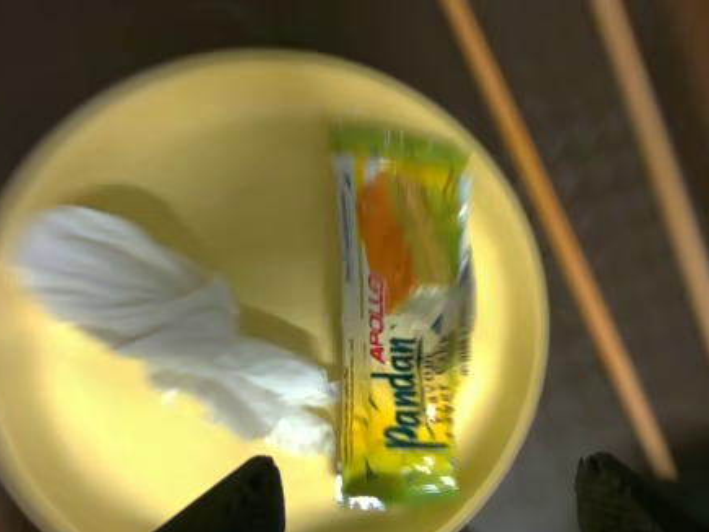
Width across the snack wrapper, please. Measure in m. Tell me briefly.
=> roughly 0.048 m
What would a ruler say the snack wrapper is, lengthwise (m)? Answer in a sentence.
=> I'd say 0.135 m.
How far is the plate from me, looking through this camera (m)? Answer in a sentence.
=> The plate sits about 0.190 m away.
